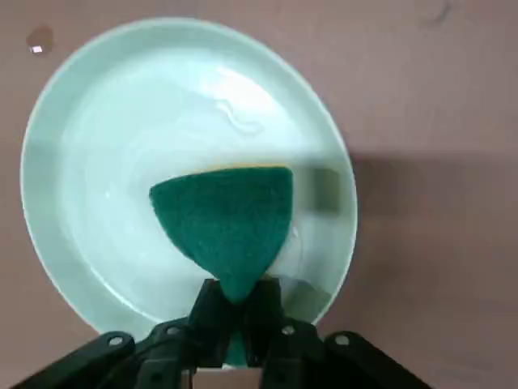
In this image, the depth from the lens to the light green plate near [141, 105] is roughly 168 millimetres.
